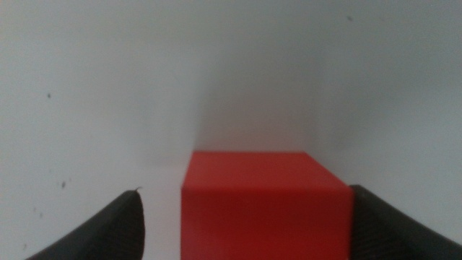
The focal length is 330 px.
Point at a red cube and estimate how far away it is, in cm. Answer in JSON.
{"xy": [263, 206], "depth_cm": 10.4}
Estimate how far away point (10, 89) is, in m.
0.143
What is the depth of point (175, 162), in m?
0.150
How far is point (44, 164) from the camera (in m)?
0.147
